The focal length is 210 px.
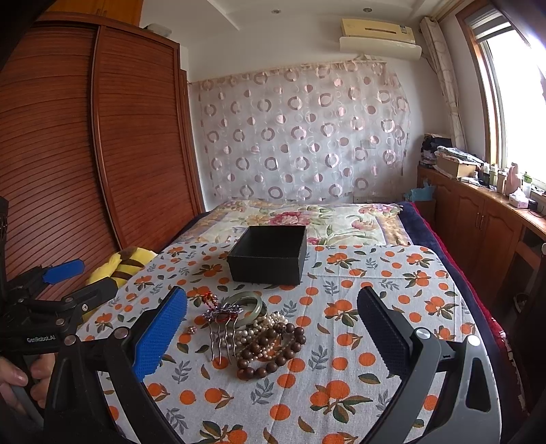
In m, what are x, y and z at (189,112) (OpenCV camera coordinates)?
(-0.967, -1.379, 2.054)

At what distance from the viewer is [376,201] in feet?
6.69

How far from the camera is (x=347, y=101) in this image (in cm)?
171.4

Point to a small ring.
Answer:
[191,329]

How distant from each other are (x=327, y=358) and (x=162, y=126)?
1386 millimetres

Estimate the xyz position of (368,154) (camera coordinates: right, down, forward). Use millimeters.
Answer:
(981, -775, 1891)

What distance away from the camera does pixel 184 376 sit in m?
0.20

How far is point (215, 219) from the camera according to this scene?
4.423 feet

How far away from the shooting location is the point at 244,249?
1.406 ft

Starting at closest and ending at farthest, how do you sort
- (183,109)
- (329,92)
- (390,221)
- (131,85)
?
(131,85)
(390,221)
(183,109)
(329,92)

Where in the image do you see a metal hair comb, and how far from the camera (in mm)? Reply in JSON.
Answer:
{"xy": [221, 324], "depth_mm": 286}

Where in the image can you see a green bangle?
[250,307]

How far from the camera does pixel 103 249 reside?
745 mm

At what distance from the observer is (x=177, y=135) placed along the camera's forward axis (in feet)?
4.01

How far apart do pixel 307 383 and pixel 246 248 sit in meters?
0.30

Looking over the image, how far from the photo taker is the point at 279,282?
358mm

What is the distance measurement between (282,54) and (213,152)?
4.544 feet

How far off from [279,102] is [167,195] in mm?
1486

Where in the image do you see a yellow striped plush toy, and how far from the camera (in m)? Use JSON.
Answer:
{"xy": [126, 263], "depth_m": 0.591}

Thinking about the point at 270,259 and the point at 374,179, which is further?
the point at 374,179

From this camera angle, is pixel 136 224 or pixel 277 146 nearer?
pixel 136 224
